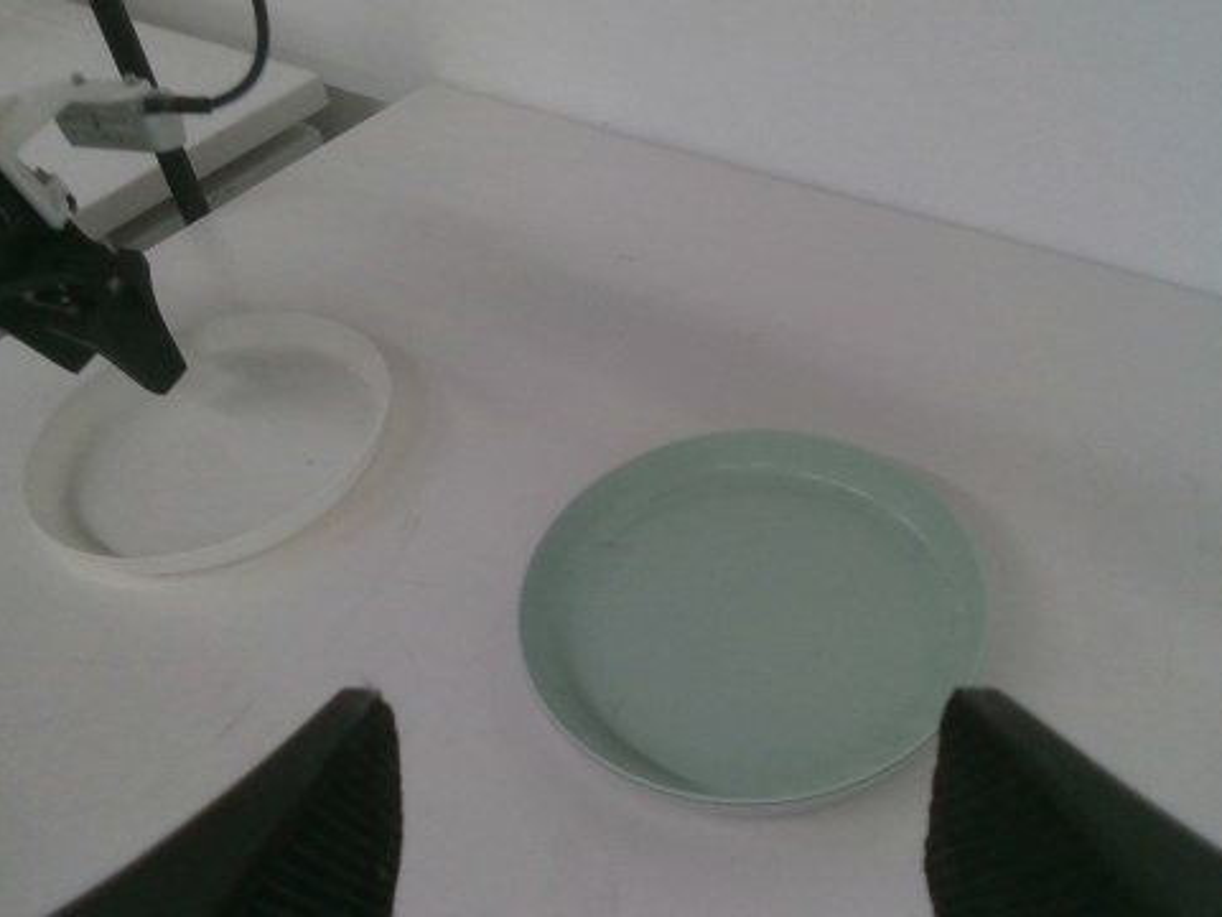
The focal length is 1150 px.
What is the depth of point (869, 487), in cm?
51.3
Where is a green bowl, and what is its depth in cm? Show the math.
Pixel: (749, 607)
Edges: (518, 617), (983, 617)
Apparent size = 983 - 518 = 465 px
True size ~ 18.6 cm
Distance = focal length * true size / apparent size = 1150 * 18.6 / 465 = 46.0 cm
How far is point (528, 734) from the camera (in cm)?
45.1
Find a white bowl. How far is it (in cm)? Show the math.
Pixel: (212, 439)
Edges: (38, 527), (383, 364)
Apparent size = sqrt((383 - 38)**2 + (527 - 364)**2) = 382 px
True size ~ 18.7 cm
Distance = focal length * true size / apparent size = 1150 * 18.7 / 382 = 56.3 cm
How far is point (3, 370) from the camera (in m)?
0.696
